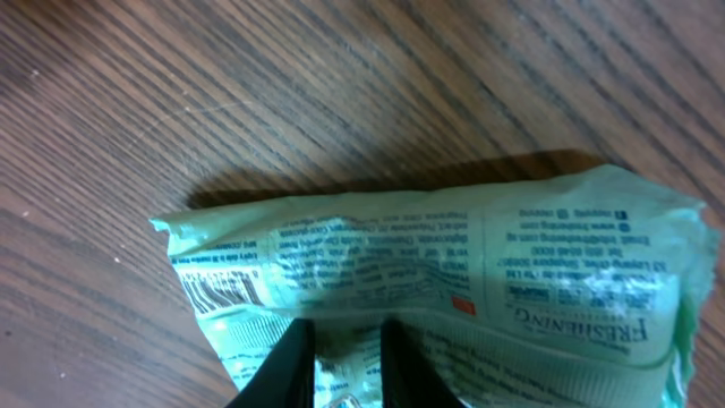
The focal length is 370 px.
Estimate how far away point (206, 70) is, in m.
0.089
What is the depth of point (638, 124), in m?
0.077
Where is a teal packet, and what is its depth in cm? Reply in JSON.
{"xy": [539, 278], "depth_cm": 7.0}
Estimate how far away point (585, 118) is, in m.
0.079
